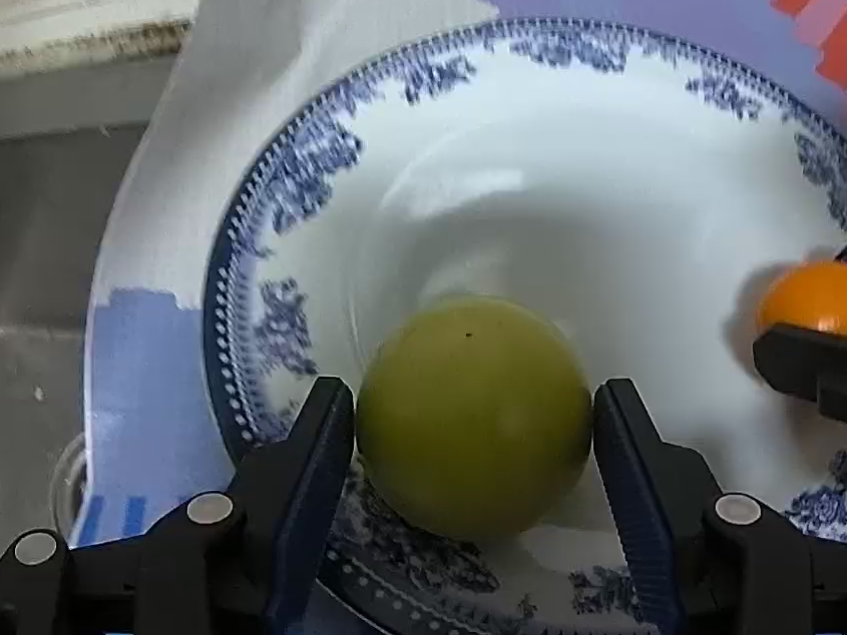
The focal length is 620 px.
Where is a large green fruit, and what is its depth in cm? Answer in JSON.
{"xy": [471, 404], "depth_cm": 10.0}
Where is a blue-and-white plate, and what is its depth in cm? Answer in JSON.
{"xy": [621, 182], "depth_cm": 19.5}
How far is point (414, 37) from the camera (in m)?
0.25
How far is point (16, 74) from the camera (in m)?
0.27
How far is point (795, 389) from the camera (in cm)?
13.6
